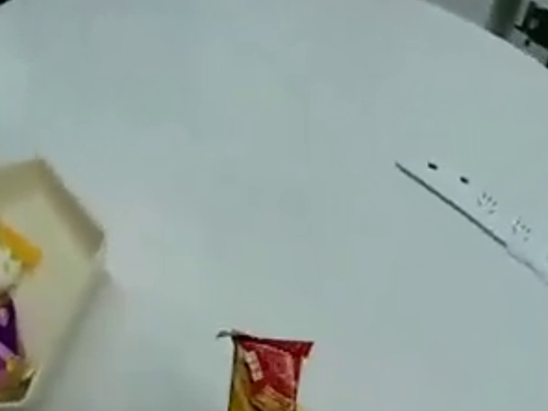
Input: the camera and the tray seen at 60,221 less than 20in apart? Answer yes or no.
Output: yes
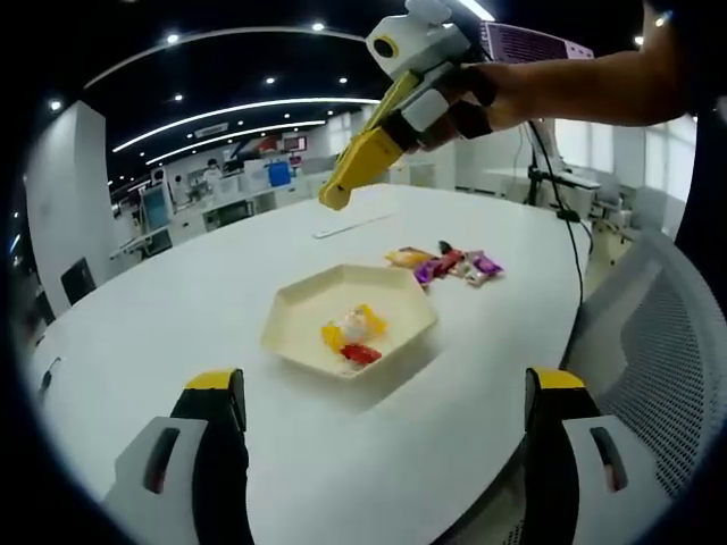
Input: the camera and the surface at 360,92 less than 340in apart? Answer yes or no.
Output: yes
